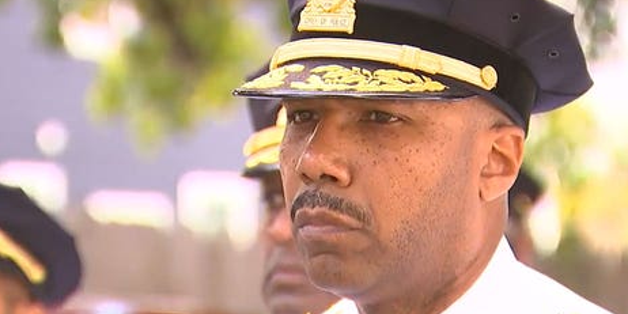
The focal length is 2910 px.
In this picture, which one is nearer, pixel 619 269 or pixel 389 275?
pixel 389 275

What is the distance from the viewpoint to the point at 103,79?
31808 millimetres

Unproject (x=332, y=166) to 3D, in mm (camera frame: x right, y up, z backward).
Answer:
(30, -15, -4730)

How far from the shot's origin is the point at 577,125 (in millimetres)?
23446

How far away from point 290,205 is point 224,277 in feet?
75.9

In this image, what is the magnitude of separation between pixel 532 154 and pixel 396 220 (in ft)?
59.6

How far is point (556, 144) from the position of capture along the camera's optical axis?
75.5ft

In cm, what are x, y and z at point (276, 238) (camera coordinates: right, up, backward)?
(-11, -24, -863)

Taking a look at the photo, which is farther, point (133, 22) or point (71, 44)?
point (71, 44)

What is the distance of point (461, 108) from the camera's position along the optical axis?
16.2 ft

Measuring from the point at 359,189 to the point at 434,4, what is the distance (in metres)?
0.43

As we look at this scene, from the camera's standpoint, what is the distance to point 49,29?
1029 inches

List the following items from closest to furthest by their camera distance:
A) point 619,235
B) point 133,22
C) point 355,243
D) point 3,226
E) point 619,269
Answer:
point 355,243, point 3,226, point 619,269, point 619,235, point 133,22

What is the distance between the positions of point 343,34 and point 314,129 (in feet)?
0.71

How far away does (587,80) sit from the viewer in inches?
215

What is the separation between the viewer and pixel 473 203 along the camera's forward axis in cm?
496

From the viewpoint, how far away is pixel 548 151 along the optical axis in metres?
23.1

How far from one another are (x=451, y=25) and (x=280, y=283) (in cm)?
359

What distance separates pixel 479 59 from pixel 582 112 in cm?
1865

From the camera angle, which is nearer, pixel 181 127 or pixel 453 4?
pixel 453 4

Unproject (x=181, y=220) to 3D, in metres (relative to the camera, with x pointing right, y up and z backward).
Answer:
(-2.15, -1.04, -47.38)

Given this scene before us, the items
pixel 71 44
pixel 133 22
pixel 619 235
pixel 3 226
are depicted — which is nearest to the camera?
pixel 3 226

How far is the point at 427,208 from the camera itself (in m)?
4.80
